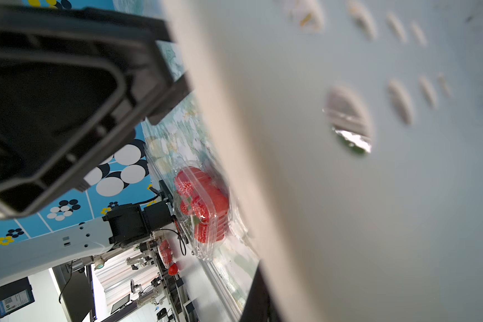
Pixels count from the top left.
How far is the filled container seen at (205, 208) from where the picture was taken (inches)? The filled container seen at (205, 208) is at a depth of 8 inches.
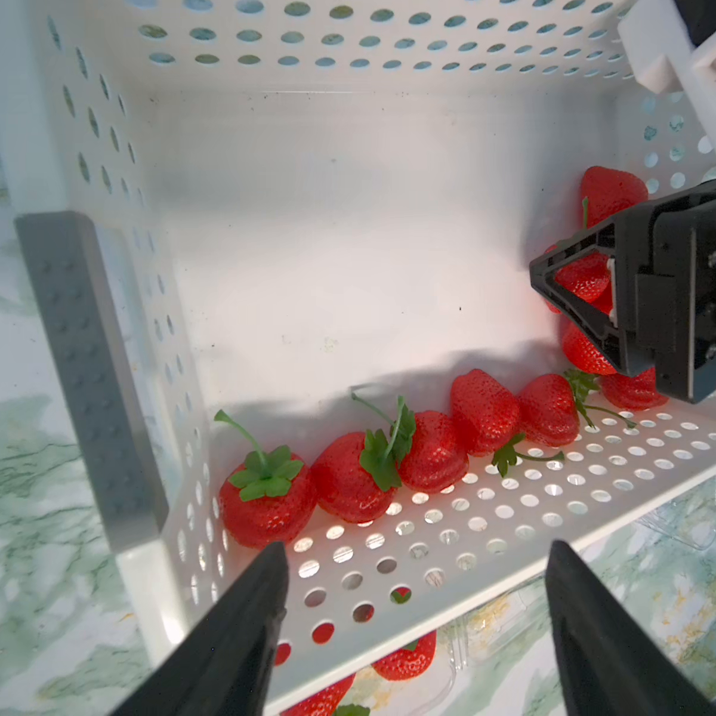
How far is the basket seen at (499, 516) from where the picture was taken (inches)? The basket seen at (499, 516) is at a depth of 7 inches.
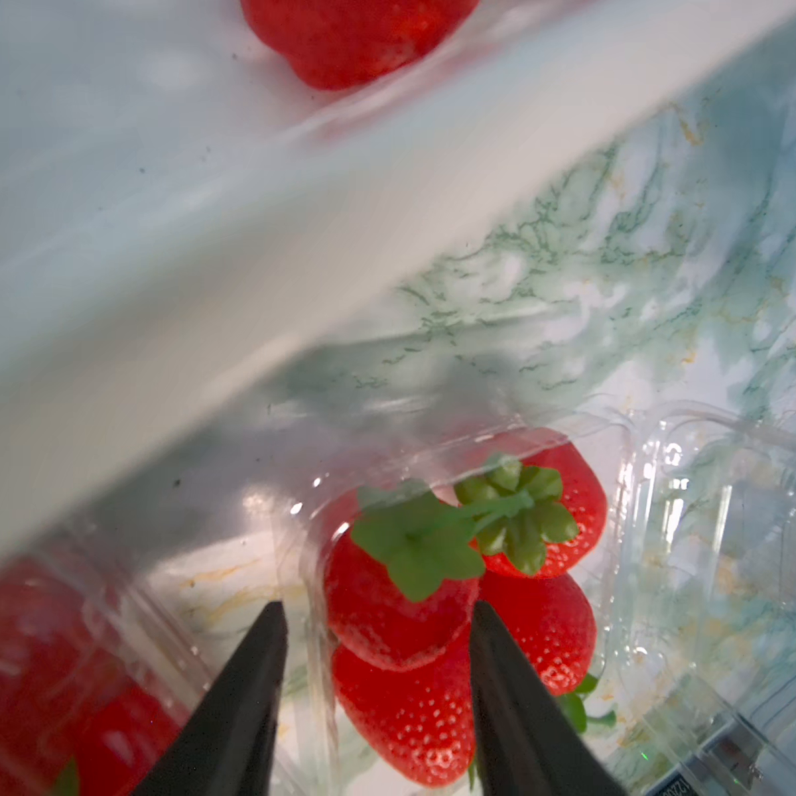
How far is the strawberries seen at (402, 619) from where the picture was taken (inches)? The strawberries seen at (402, 619) is at a depth of 4 inches.
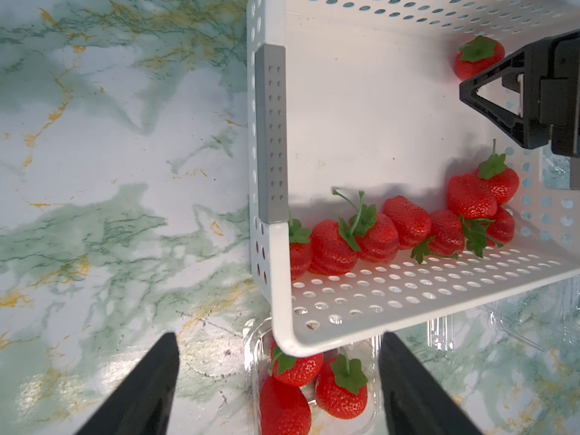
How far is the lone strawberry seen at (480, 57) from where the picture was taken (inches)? The lone strawberry seen at (480, 57) is at a depth of 11 inches.
